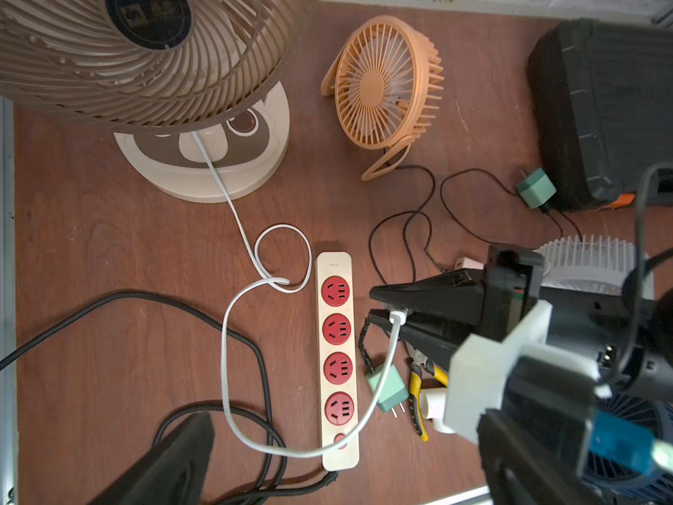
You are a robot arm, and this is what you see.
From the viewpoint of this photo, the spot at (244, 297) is 37.2 centimeters away.
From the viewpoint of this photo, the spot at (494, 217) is 44.3 centimeters away.
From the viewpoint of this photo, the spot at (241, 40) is 24.6 centimeters away.
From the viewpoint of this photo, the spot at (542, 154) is 46.2 centimeters away.
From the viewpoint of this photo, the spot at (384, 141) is 35.1 centimeters away.
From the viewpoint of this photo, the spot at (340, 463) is 34.3 centimeters away.
